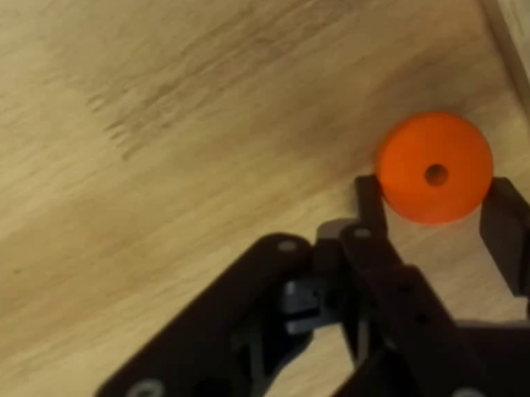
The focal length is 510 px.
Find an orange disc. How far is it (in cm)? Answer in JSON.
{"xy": [434, 165], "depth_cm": 16.3}
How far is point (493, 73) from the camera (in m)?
0.171
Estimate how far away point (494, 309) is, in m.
0.193
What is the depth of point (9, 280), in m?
0.168
